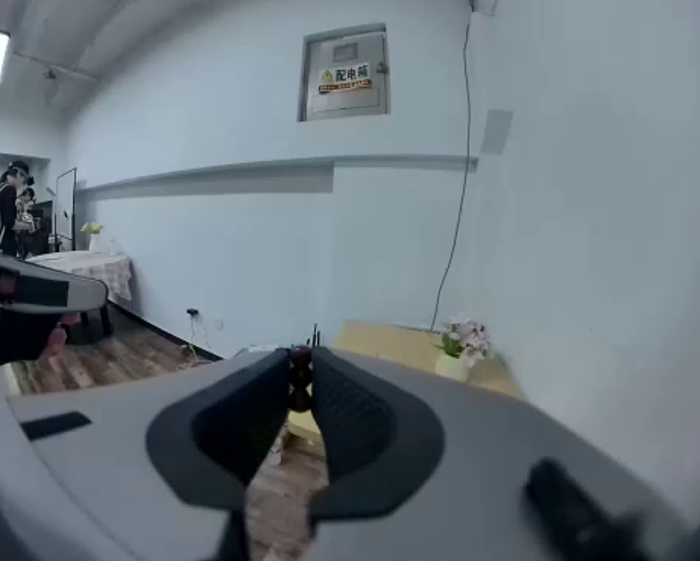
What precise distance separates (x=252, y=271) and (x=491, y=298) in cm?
131.1

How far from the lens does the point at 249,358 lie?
100 millimetres

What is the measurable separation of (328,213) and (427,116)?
68.7cm

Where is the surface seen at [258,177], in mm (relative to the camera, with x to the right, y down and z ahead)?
(-548, -628, 1228)

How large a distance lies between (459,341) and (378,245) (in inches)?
22.59

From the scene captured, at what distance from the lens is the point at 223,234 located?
136.7 cm

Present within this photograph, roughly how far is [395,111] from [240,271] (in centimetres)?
129.5

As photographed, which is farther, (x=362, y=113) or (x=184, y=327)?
(x=184, y=327)

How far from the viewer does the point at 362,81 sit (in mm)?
903

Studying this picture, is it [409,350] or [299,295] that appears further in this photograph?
[299,295]

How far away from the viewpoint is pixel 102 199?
1646 mm

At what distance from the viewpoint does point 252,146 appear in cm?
104.0

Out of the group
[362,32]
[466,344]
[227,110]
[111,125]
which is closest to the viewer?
[466,344]

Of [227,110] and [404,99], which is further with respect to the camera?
[227,110]

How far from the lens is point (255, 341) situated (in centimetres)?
149.4

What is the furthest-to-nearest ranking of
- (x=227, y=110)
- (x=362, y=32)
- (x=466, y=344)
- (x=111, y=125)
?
(x=111, y=125) > (x=227, y=110) > (x=362, y=32) > (x=466, y=344)

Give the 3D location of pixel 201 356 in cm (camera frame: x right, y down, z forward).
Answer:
(-121.1, 69.6, 167.9)

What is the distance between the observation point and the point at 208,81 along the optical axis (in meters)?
0.985

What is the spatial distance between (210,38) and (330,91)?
1194mm

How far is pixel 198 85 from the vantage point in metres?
1.003

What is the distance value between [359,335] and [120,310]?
2856 millimetres

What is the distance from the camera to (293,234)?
4.160 feet

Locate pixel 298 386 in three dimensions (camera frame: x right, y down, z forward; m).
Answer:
(-0.024, 0.054, 0.112)
